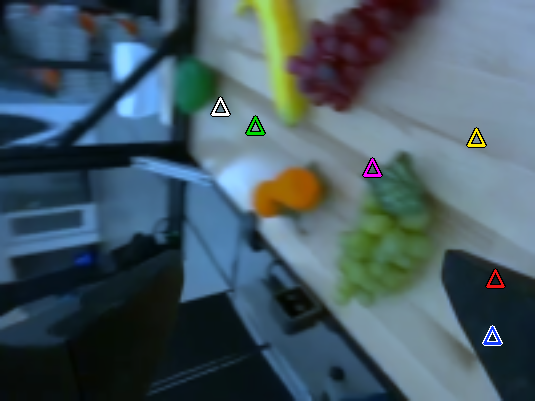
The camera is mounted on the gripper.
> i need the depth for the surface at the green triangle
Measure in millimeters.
It's 494 mm away.
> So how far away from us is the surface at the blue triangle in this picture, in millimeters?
83 mm.
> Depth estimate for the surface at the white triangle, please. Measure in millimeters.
The surface at the white triangle sits about 584 mm away.
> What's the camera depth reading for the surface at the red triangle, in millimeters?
The surface at the red triangle sits about 82 mm away.
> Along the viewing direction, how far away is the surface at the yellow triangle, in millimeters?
About 243 mm from the camera.
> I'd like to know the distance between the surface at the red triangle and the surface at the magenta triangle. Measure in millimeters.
Straight line: 253 mm.
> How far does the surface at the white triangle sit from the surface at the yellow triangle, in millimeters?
Approximately 420 mm.
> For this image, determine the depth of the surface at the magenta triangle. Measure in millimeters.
It's roughly 327 mm from the lens.
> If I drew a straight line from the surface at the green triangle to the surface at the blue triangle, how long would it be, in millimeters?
438 mm or so.
